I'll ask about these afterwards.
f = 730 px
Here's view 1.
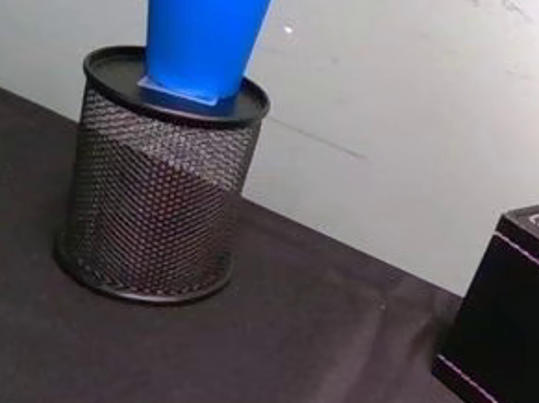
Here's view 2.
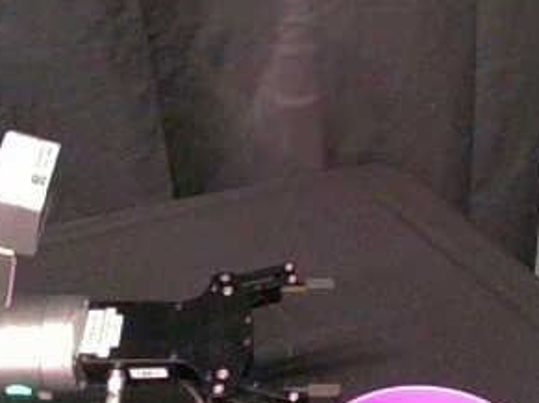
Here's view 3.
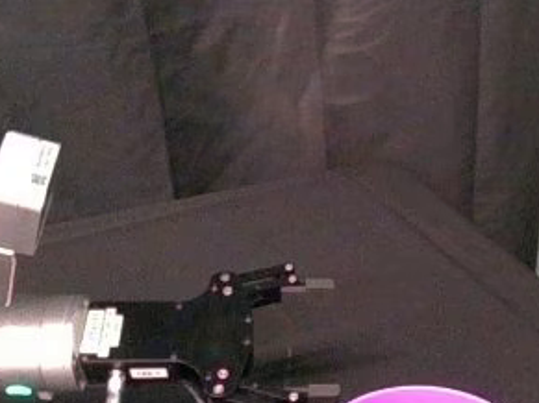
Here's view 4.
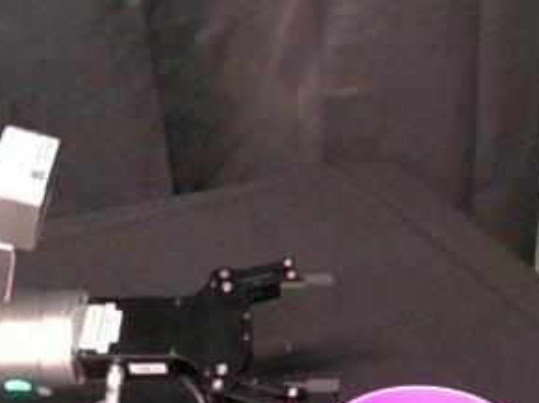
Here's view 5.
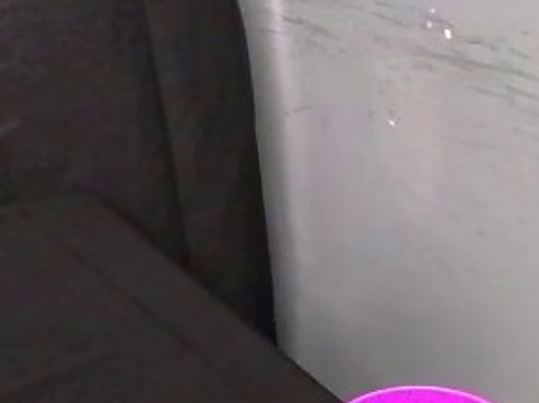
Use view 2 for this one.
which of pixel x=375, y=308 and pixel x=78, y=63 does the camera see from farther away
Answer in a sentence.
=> Checking pixel x=375, y=308 against pixel x=78, y=63, the farther from the camera turns out to be pixel x=78, y=63.
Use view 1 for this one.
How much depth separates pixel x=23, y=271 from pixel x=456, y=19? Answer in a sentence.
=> From the camera, pixel x=456, y=19 is more distant than pixel x=23, y=271 by 0.27 meters.
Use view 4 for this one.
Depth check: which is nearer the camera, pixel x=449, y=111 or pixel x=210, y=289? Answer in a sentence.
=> In the comparison between pixel x=449, y=111 and pixel x=210, y=289, the closer to the camera is pixel x=210, y=289.
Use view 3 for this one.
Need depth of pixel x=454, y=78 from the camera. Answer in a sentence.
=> The z-distance from the camera to pixel x=454, y=78 is 0.90 meters.
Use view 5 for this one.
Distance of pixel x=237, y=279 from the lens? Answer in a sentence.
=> The distance between the lens and pixel x=237, y=279 is 1.01 meters.
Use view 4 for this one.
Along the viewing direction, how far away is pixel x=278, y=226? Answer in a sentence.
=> The distance between the lens and pixel x=278, y=226 is 0.79 meters.
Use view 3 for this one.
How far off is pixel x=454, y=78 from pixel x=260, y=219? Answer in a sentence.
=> Pixel x=454, y=78 lies at a distance from pixel x=260, y=219 of about 0.31 meters.
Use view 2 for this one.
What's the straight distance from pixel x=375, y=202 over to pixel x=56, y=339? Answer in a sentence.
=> The distance separating pixel x=375, y=202 and pixel x=56, y=339 is roughly 0.48 meters.
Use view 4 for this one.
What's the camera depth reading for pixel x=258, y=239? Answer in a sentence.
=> The photo places pixel x=258, y=239 at a depth of 0.77 meters.
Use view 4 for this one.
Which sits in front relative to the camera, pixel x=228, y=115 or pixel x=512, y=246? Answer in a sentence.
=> Of pixel x=228, y=115 and pixel x=512, y=246, the shallower in depth is pixel x=228, y=115.
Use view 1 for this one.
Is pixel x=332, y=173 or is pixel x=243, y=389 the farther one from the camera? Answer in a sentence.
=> Measured from the camera, the farther of pixel x=332, y=173 and pixel x=243, y=389 is pixel x=332, y=173.
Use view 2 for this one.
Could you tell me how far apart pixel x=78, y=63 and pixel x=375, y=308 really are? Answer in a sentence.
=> Between pixel x=78, y=63 and pixel x=375, y=308, the distance is 0.40 meters.
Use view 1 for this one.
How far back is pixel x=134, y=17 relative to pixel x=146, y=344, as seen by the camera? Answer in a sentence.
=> The front-to-back separation from pixel x=146, y=344 back to pixel x=134, y=17 is 0.46 meters.
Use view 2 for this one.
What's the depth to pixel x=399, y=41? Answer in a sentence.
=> Pixel x=399, y=41 lies at roughly 0.87 meters from the camera.
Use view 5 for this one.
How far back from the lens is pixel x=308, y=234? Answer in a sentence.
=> From where the picture was taken, pixel x=308, y=234 is about 1.04 meters away.
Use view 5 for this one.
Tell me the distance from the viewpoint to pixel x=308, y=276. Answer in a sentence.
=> The depth of pixel x=308, y=276 is 1.08 meters.
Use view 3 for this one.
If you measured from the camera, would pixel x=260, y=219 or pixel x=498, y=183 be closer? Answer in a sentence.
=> From the camera's viewpoint, the closer of pixel x=260, y=219 and pixel x=498, y=183 is pixel x=260, y=219.
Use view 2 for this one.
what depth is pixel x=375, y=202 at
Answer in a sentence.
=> The distance between the lens and pixel x=375, y=202 is 0.83 meters.
